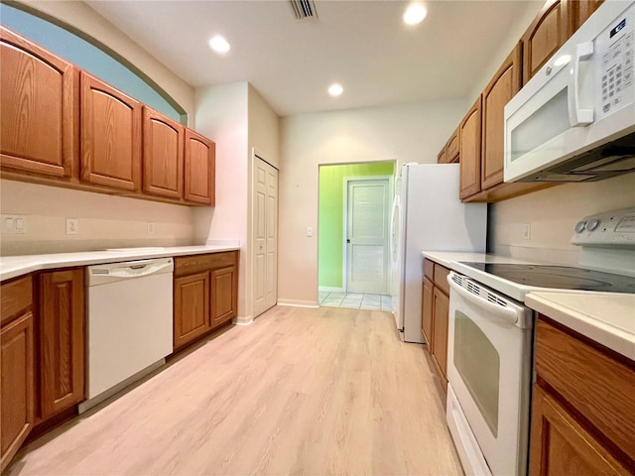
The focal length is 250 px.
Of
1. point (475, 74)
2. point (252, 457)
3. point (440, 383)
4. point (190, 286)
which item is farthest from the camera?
point (475, 74)

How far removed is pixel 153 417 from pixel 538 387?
1772 millimetres

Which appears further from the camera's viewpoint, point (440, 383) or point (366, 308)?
point (366, 308)

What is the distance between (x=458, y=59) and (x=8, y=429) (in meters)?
3.90

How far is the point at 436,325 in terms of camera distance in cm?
181

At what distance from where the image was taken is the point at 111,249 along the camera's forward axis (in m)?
2.03

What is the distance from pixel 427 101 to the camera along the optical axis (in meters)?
3.18

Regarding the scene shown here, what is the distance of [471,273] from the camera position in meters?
1.15

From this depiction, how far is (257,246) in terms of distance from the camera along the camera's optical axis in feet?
10.0

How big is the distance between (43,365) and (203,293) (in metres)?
1.13

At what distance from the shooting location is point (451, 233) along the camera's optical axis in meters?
2.32

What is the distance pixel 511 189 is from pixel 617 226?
29.1 inches

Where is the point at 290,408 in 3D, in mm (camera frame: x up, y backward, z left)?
(-1012, -1478, 162)

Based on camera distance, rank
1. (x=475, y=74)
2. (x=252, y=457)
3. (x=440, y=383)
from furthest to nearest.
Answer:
(x=475, y=74)
(x=440, y=383)
(x=252, y=457)

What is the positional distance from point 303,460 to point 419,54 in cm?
317

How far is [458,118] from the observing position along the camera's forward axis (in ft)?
10.3

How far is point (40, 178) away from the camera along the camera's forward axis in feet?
4.79

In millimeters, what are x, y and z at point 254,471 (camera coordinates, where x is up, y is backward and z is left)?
(-1018, -1082, 274)

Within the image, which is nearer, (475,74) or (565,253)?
(565,253)

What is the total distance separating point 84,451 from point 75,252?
1.29m

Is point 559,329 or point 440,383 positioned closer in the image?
point 559,329

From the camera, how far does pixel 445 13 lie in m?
1.90

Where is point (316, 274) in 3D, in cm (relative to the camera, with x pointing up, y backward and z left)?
(-52, -355, 2)
